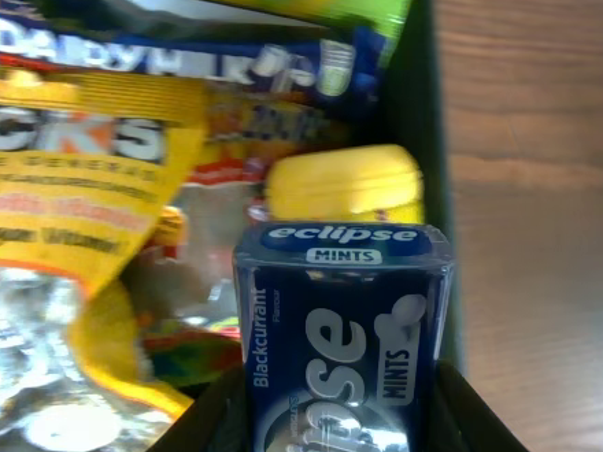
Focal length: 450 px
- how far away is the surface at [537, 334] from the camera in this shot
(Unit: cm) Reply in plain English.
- About 26.2 centimeters.
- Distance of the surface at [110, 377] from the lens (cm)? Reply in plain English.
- The depth is 13.5 centimeters.
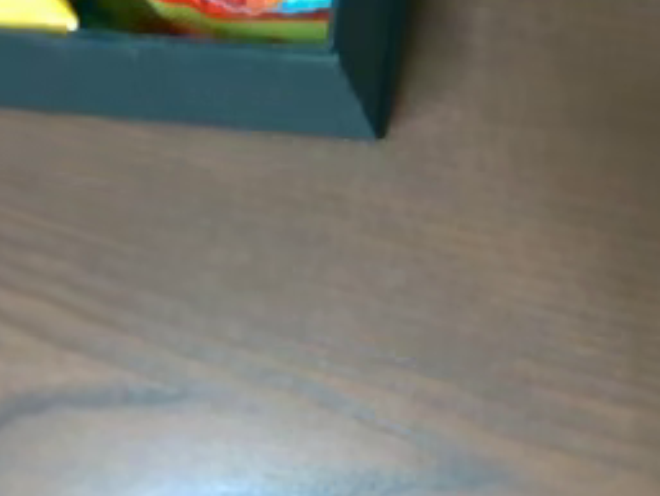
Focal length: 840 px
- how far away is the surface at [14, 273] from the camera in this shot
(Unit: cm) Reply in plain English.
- About 32.7 centimeters.
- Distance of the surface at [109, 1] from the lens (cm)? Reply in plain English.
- The depth is 30.2 centimeters.
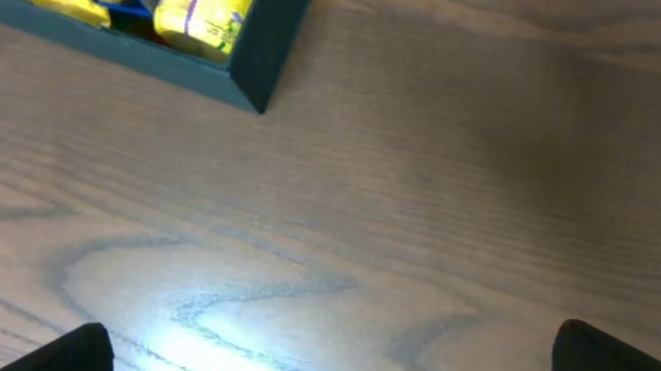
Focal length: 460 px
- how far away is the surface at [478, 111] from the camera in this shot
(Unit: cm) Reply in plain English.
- About 29.6 centimeters.
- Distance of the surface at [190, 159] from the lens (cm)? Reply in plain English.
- The depth is 30.3 centimeters.
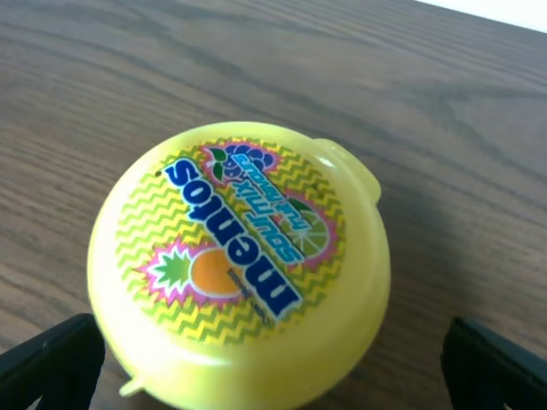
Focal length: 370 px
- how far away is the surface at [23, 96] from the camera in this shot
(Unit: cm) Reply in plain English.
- About 20.3 centimeters.
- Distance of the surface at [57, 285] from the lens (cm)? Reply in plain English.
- The depth is 14.9 centimeters.
